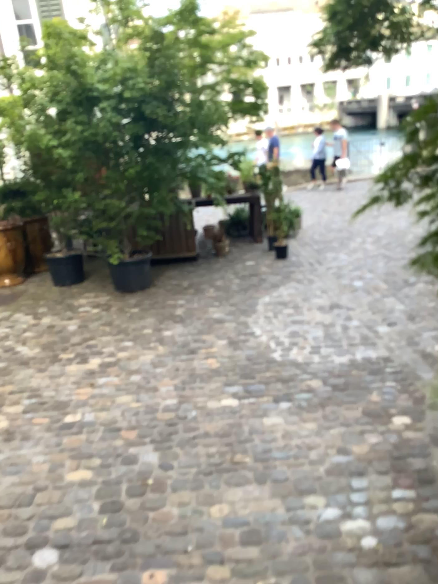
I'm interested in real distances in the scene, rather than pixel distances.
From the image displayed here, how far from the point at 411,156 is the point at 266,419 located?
1.98 m

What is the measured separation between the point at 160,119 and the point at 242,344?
2.48 meters

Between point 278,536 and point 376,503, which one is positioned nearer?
point 278,536

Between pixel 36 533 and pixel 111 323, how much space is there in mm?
2568

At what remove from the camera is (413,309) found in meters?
4.27

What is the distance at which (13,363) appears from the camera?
3.80 m

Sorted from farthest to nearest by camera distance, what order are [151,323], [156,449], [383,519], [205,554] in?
[151,323] → [156,449] → [383,519] → [205,554]

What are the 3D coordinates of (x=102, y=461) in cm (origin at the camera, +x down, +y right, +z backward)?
(86, -59, -250)

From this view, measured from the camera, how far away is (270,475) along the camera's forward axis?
2324 mm

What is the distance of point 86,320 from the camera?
4612 millimetres

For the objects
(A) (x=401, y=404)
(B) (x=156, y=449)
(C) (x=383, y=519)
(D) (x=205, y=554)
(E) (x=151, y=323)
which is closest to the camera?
(D) (x=205, y=554)

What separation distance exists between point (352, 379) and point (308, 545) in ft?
4.68

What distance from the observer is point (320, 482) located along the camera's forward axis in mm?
2257

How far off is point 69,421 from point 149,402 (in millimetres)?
476

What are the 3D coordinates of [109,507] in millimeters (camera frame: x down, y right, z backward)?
(950, -482, -2180)

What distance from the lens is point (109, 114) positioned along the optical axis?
460 centimetres

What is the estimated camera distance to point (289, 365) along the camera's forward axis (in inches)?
135

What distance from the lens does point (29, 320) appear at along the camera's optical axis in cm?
470

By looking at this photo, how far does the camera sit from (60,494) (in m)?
2.29

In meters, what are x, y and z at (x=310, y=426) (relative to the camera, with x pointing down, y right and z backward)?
(0.73, 0.50, -2.70)

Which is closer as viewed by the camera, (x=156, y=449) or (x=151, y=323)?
(x=156, y=449)

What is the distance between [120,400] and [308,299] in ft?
7.46
